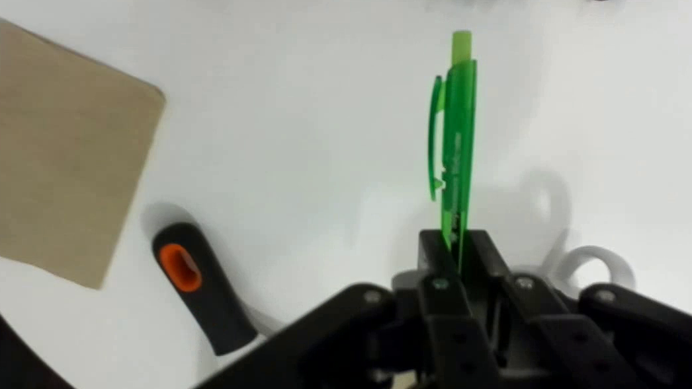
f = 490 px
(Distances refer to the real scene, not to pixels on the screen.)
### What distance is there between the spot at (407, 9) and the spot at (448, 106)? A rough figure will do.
7 inches

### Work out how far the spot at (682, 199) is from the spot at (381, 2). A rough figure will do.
10 inches

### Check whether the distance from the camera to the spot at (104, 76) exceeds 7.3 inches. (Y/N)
Y

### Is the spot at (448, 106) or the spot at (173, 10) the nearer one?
The spot at (448, 106)

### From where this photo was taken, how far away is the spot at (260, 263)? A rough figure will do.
15 inches

